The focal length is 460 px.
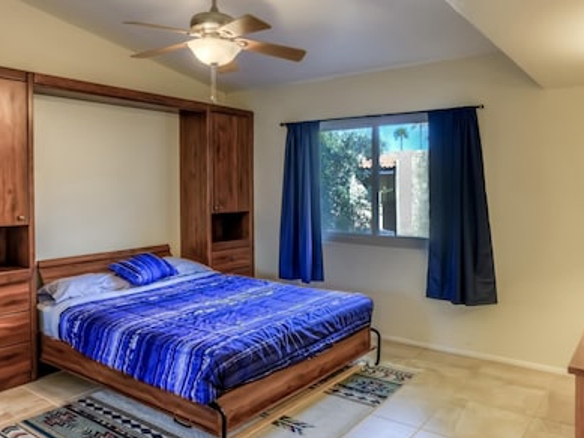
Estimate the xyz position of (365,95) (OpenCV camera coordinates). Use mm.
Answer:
(724, -1200, 4394)

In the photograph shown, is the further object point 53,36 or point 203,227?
point 203,227

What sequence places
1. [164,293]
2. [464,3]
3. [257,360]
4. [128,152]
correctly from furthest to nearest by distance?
[128,152], [164,293], [257,360], [464,3]

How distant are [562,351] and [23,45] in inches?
193

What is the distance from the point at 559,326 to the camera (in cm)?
348

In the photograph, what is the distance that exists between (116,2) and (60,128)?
1.21 meters

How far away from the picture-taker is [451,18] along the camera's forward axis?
3194 mm

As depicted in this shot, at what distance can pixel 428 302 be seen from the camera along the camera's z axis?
13.6ft

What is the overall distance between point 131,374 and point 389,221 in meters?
2.57

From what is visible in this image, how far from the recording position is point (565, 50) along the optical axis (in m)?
2.46

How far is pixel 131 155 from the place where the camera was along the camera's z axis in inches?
184

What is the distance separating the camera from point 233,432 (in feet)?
9.20

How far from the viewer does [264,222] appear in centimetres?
533

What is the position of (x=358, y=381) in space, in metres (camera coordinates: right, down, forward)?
(0.51, 1.22, 3.52)

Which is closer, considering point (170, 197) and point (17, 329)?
point (17, 329)

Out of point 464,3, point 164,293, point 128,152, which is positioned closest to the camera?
point 464,3

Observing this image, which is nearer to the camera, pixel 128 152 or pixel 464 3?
pixel 464 3

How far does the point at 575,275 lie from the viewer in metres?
3.39

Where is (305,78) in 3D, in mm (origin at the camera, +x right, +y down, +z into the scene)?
(155, -1451, 4735)

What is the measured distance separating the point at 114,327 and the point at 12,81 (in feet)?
6.39

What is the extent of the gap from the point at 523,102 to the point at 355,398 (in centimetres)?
260

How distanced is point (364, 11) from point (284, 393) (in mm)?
2640

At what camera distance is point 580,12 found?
192cm
